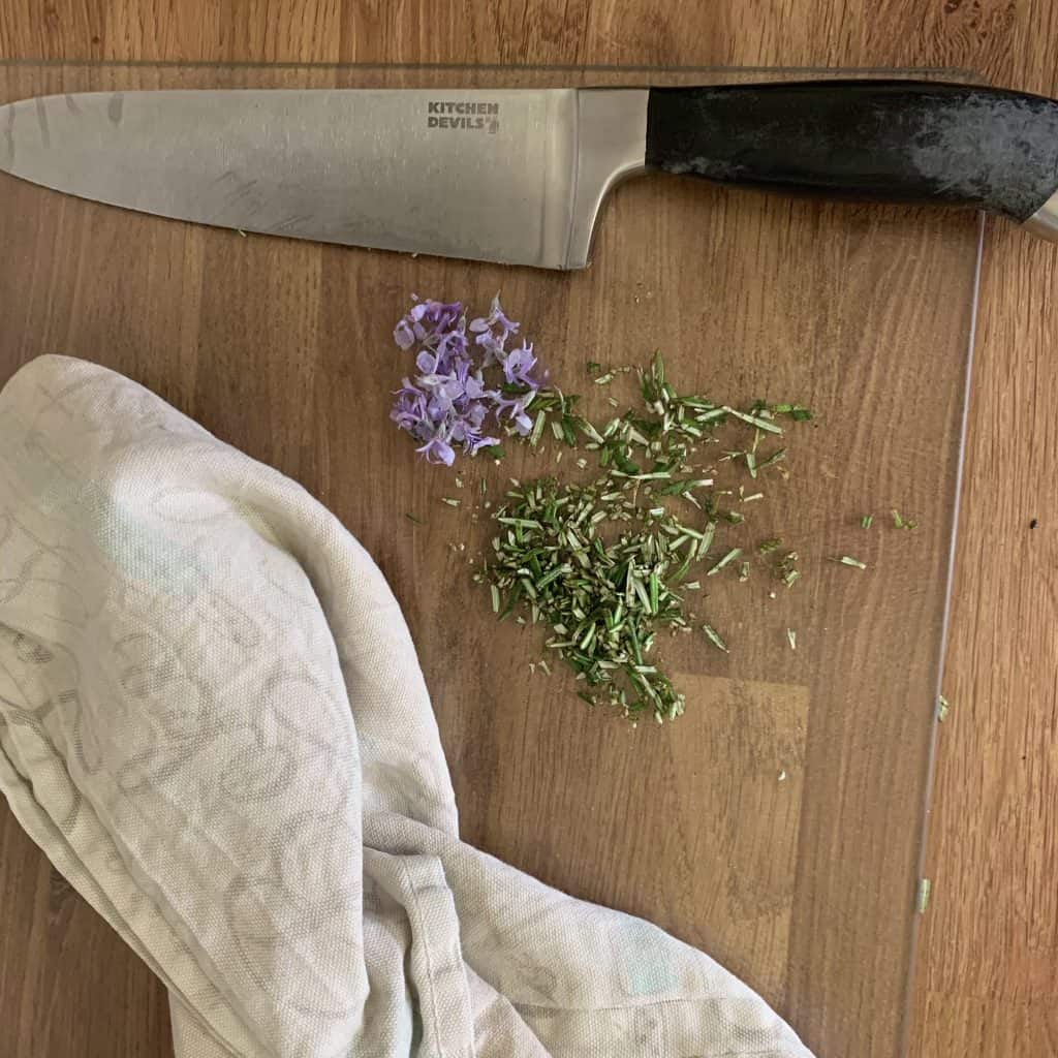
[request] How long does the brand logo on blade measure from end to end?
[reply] Approximately 20 millimetres.
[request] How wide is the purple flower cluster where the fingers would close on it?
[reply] Approximately 42 millimetres.
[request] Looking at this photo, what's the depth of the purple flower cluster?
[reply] Approximately 406 millimetres.
